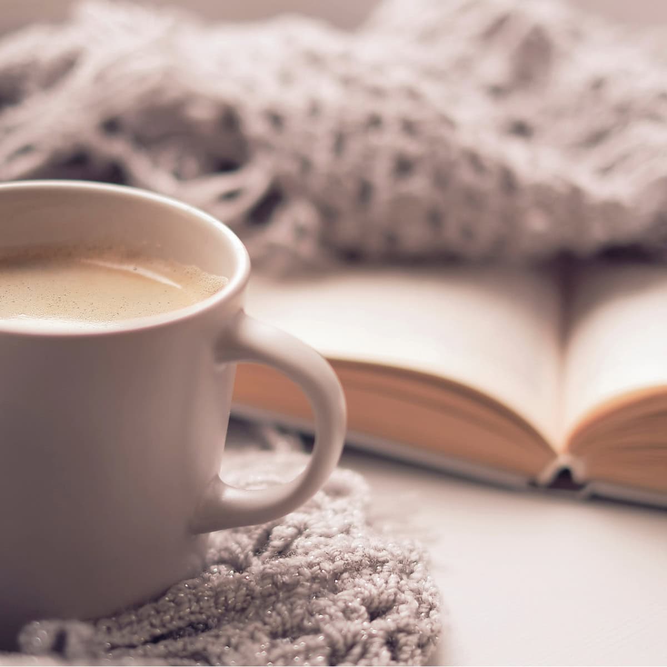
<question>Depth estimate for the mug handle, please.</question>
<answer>34.7 centimeters</answer>
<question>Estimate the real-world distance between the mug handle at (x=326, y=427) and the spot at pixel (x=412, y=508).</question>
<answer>10.5 centimeters</answer>
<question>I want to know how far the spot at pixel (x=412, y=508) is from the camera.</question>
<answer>44.0 centimeters</answer>
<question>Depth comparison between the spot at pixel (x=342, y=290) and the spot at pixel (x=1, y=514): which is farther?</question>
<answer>The spot at pixel (x=342, y=290)</answer>
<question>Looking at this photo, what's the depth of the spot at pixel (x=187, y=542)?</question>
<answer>36.1 centimeters</answer>
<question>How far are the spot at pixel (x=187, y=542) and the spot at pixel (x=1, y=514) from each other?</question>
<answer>5.6 centimeters</answer>
